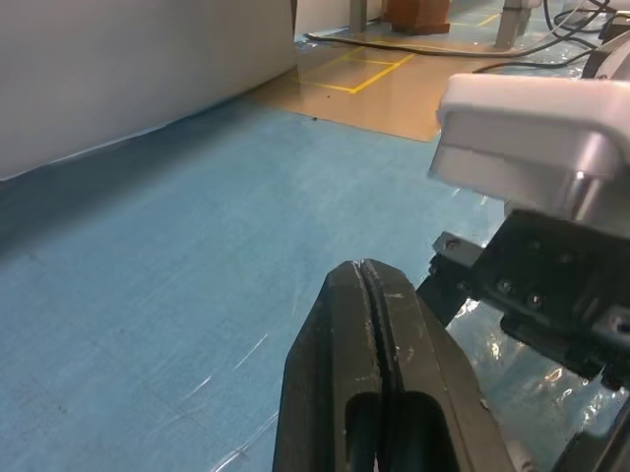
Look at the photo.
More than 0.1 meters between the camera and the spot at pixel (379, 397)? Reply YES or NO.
NO
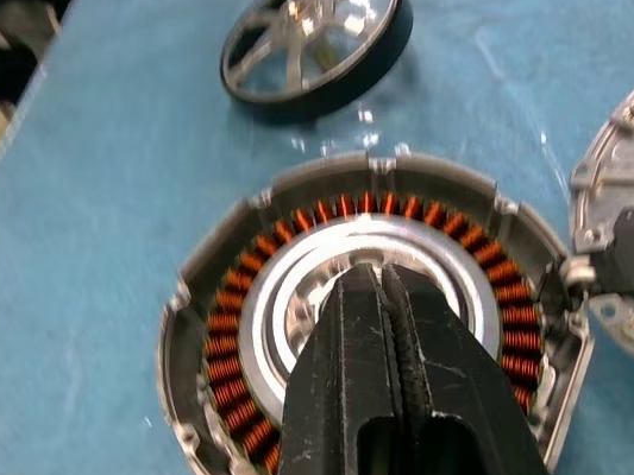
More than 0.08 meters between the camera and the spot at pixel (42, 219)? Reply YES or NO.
YES
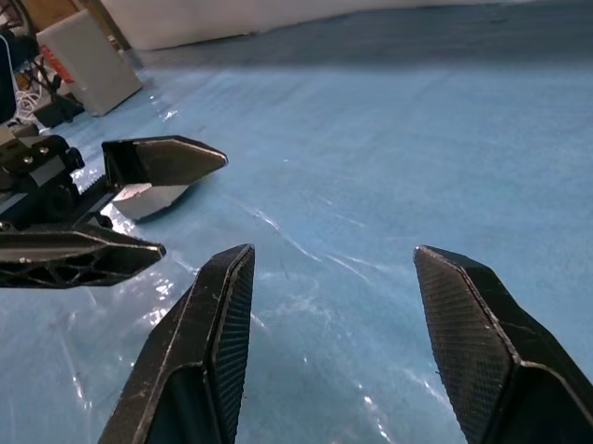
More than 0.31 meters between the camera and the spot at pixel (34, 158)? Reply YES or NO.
NO
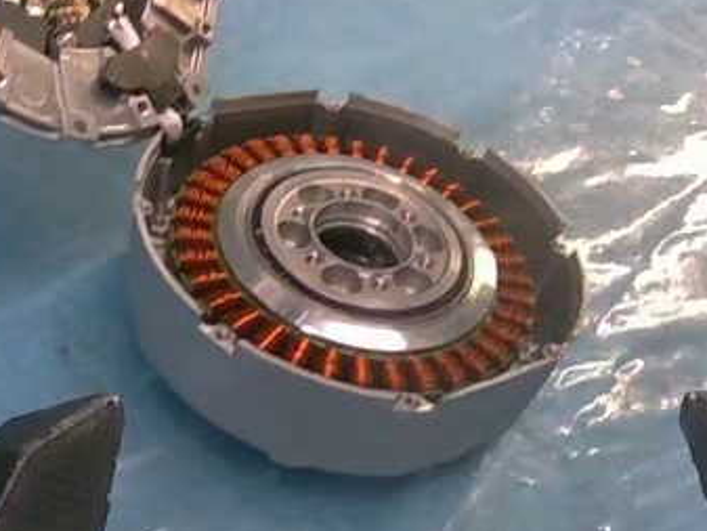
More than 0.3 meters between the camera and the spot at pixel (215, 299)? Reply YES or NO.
NO
